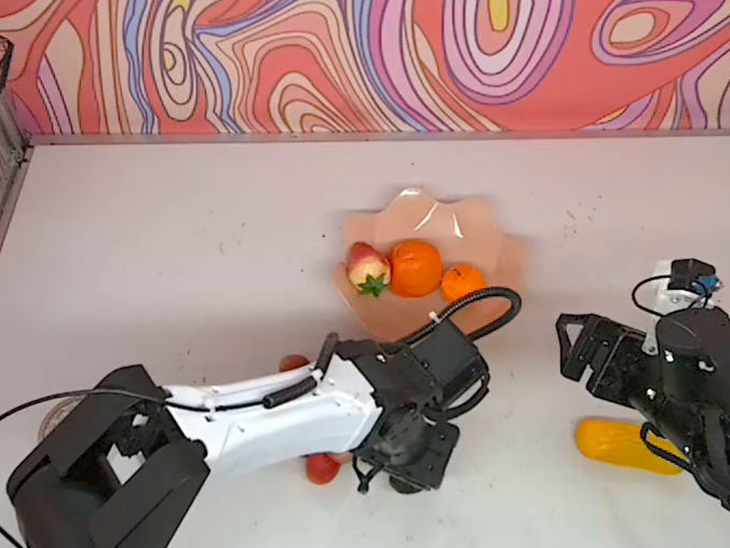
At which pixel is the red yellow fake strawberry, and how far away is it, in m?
(366, 268), 0.987 m
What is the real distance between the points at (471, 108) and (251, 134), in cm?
35.5
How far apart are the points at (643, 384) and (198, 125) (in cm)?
81.5
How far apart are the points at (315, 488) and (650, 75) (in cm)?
78.3
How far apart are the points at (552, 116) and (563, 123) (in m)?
0.03
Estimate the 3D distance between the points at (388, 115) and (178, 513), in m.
0.87
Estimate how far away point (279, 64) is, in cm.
117.7
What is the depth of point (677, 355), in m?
0.60
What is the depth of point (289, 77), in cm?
120.1
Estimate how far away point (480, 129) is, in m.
1.28
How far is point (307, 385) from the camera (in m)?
0.57
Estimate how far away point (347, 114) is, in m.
1.25
